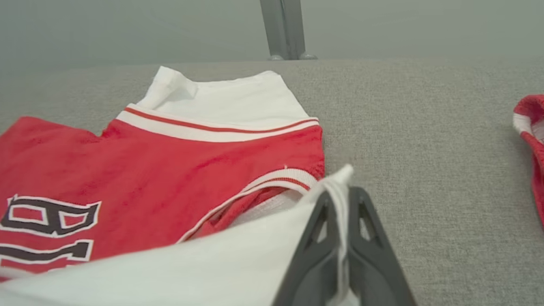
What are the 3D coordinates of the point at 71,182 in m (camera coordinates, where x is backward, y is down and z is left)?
(-0.241, 0.020, 0.128)

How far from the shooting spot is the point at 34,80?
44.4 cm

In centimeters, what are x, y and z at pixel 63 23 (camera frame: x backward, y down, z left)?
(-75.9, -26.0, 41.2)

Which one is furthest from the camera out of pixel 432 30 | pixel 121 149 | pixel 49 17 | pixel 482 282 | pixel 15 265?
pixel 49 17

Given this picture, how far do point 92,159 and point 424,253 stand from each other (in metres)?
0.23

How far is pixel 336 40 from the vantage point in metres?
0.69

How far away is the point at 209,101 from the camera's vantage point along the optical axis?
32.0 centimetres

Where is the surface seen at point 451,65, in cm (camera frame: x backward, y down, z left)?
(-33.7, -9.4, -19.2)

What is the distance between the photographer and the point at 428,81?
1.030ft

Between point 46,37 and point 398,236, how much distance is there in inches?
33.67

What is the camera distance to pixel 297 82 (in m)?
0.34

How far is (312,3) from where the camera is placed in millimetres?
649

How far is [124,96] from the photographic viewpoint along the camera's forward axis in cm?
36.3

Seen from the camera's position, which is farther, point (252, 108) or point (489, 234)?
point (252, 108)

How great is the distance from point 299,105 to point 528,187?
0.605 feet

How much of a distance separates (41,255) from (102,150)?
0.08 m

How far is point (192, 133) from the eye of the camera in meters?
0.27

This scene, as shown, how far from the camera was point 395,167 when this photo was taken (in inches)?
8.73

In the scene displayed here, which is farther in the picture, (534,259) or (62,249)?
(62,249)

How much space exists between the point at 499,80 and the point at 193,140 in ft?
0.94

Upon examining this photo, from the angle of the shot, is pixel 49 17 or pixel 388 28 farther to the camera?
pixel 49 17

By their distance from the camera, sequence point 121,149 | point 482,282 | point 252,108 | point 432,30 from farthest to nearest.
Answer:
point 432,30, point 252,108, point 121,149, point 482,282

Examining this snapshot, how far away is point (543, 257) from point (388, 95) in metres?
0.18
